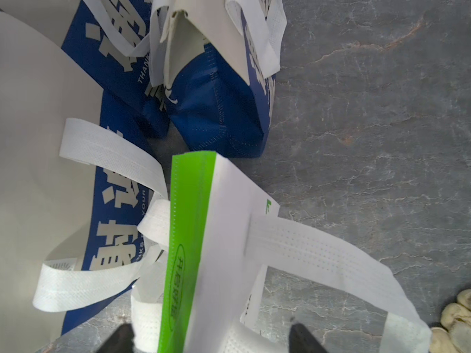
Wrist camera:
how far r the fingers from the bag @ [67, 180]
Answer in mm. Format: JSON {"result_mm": 145}
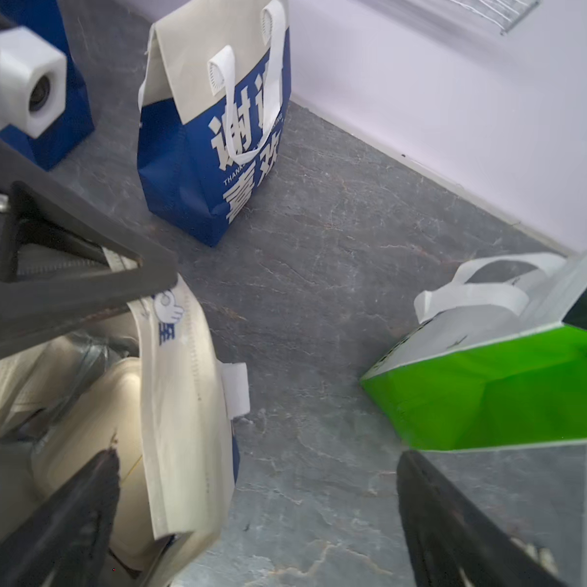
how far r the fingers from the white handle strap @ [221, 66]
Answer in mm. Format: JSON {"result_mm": 305}
